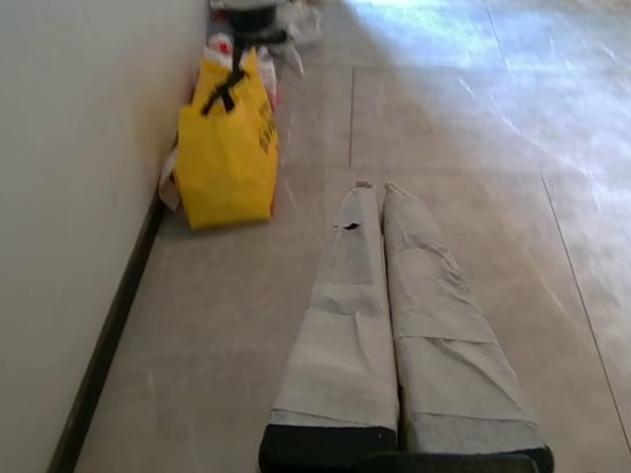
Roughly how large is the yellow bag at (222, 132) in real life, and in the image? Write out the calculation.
Real size: about 30.3 cm
Opposite edges: (214, 62), (234, 222)
Apparent size = sqrt((234 - 214)^2 + (222 - 62)^2) = 161 px
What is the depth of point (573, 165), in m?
1.153
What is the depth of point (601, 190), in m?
1.097
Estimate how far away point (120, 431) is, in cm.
75.6
